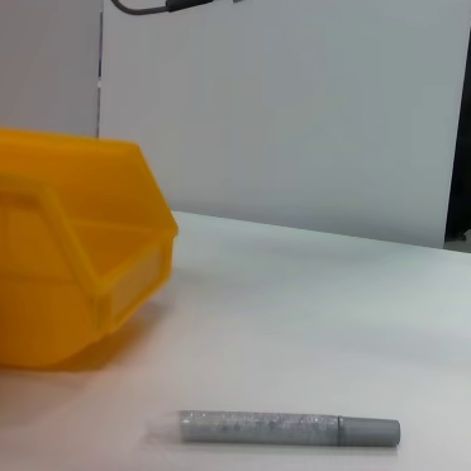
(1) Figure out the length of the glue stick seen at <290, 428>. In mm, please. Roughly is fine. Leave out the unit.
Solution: 130
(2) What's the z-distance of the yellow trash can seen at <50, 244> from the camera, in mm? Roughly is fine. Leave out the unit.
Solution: 431
